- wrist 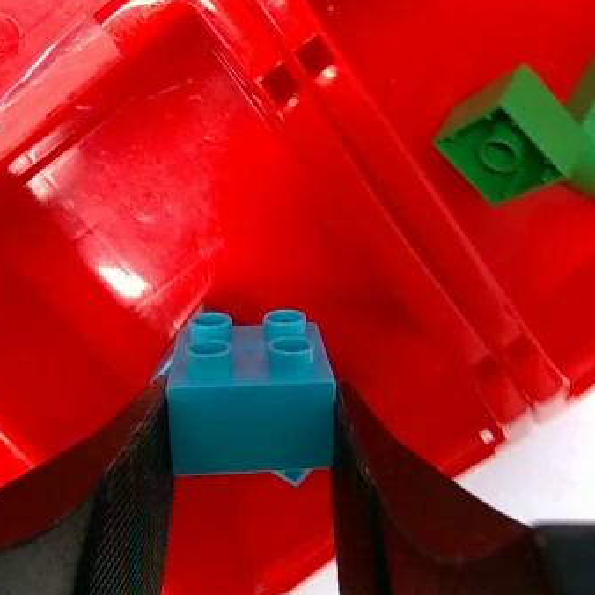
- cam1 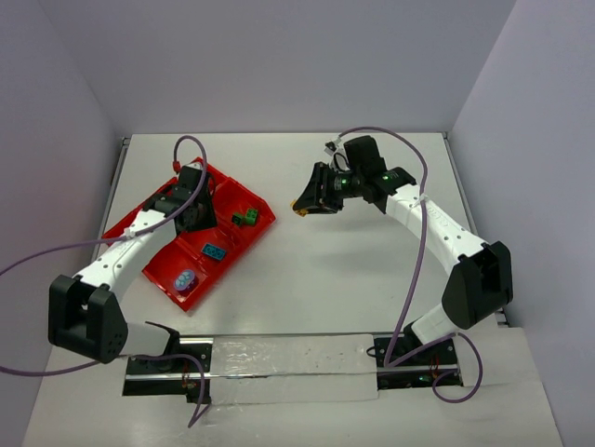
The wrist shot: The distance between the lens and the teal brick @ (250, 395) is 12.4cm.
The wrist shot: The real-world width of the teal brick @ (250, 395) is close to 3.1cm.
